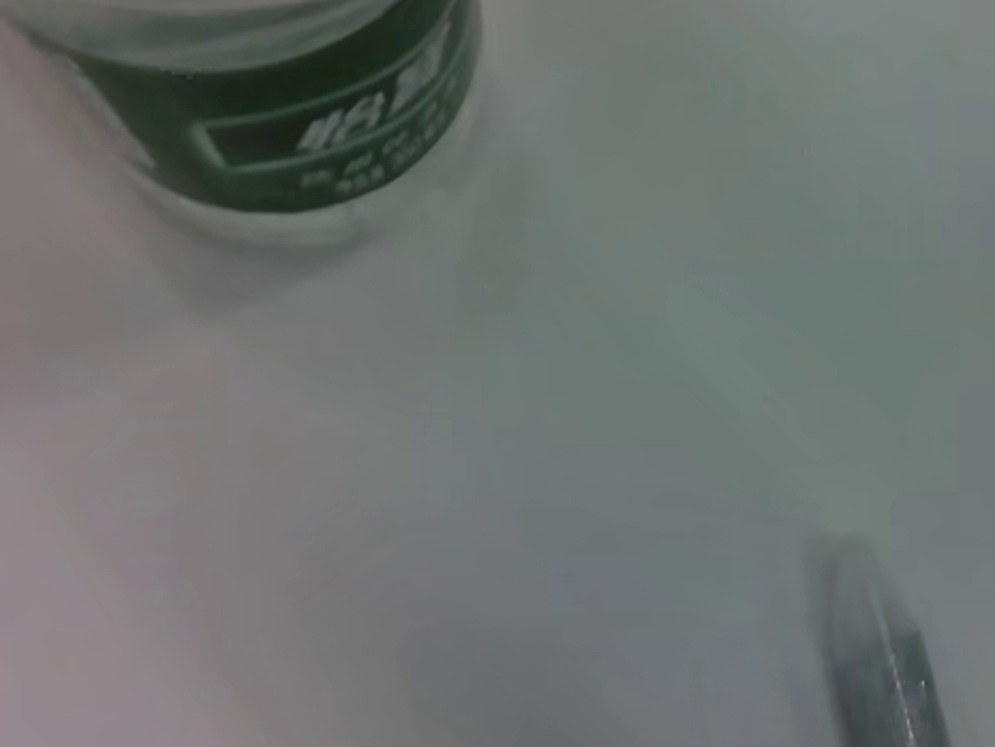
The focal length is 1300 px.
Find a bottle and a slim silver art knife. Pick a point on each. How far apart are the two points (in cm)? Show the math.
Bottle: at (259, 22), depth ≈ 13.8 cm
Slim silver art knife: at (889, 709), depth ≈ 21.2 cm
Offset in the image plane ≈ 12.2 cm
Depth offset = 21.2 - 13.8 = 7.4 cm
Straight-line distance = √(offset in the image plane² + depth offset²) = √(12.2² + 7.4²) = 14.3 cm
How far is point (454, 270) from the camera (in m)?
0.219
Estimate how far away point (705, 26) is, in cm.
23.3
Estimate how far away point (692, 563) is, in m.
0.215
